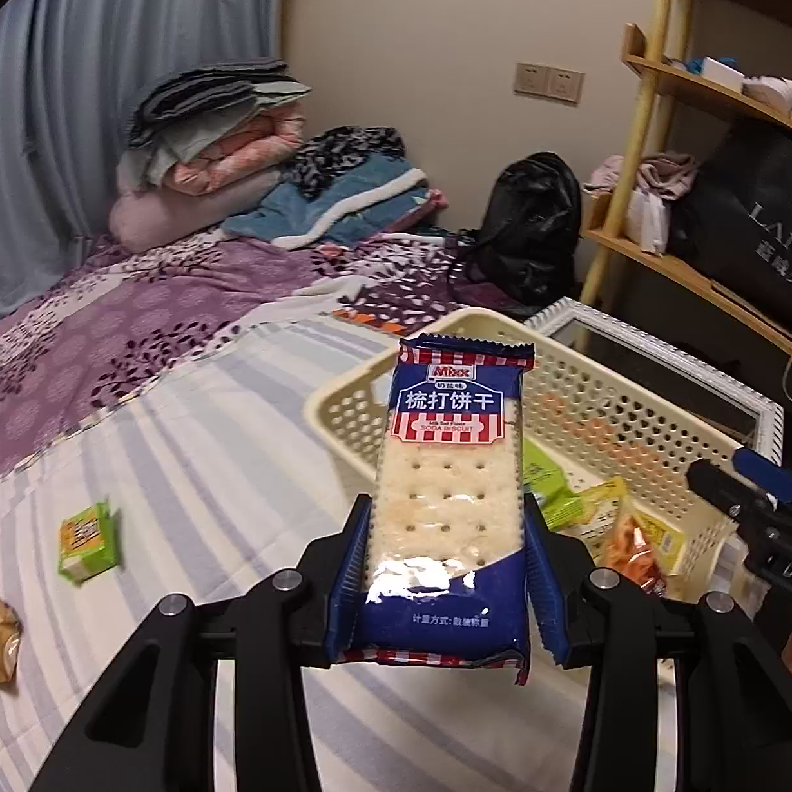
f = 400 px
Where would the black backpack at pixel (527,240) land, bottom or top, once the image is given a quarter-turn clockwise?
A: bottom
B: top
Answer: A: bottom
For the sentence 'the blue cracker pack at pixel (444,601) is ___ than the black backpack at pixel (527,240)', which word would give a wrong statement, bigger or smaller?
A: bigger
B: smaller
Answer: A: bigger
